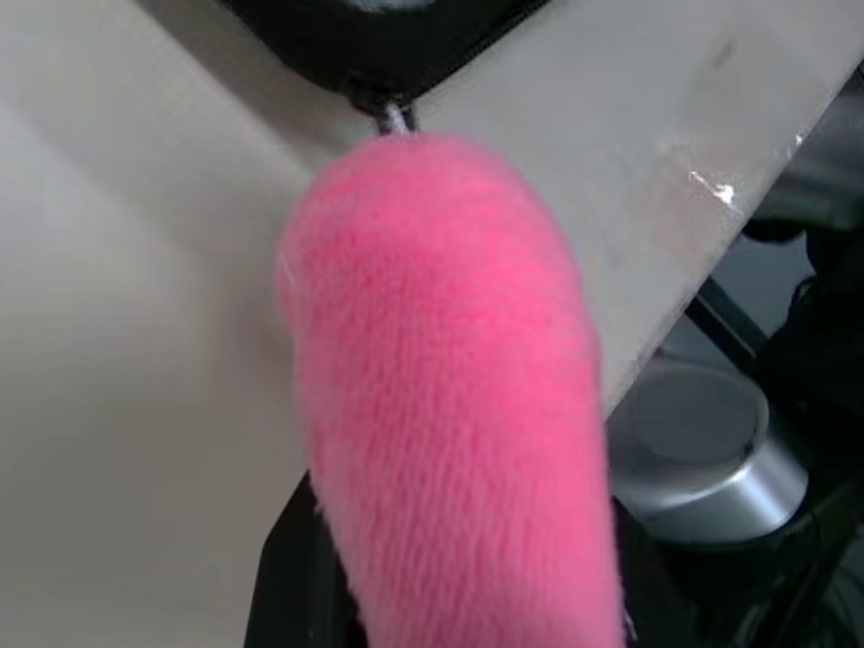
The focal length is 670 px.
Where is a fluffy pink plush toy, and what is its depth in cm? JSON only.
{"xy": [447, 376], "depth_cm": 5.7}
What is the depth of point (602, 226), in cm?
13.8
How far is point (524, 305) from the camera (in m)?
0.061
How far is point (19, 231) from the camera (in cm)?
10.5
